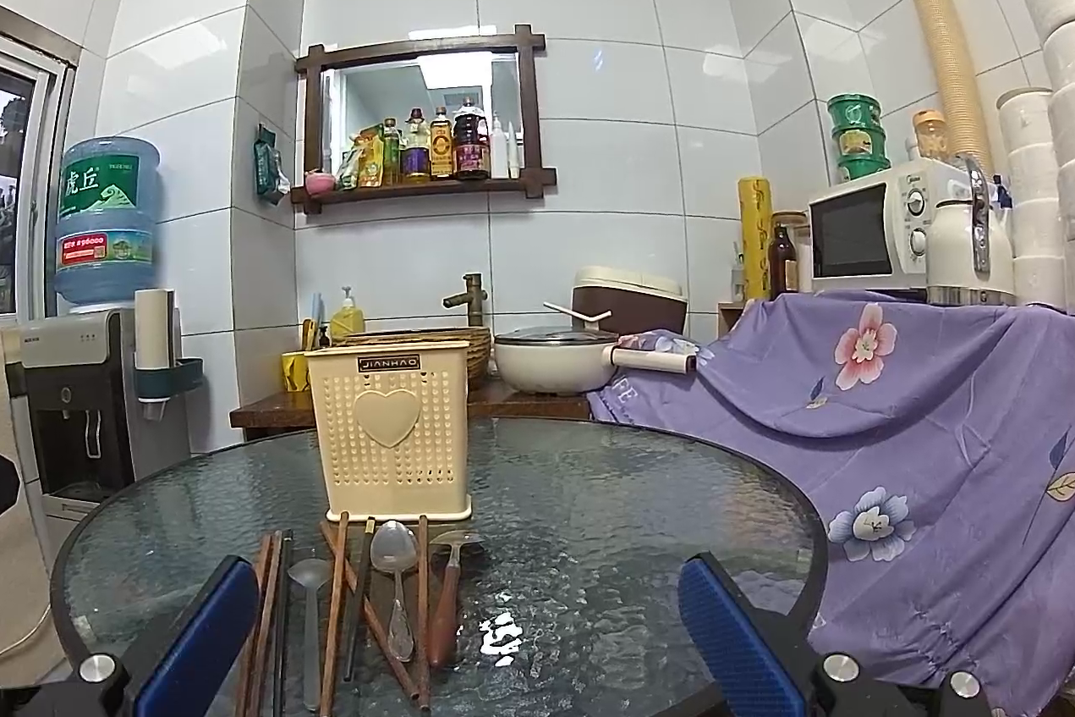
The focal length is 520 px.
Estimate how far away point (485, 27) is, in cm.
133.5
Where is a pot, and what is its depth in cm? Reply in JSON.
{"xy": [538, 361], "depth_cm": 106.4}
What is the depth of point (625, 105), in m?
1.356
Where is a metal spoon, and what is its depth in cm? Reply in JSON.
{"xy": [392, 544], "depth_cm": 37.5}
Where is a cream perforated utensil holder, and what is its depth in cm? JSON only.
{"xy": [387, 403], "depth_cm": 44.0}
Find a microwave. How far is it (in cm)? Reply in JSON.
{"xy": [871, 223], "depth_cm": 77.7}
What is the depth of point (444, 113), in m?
1.385
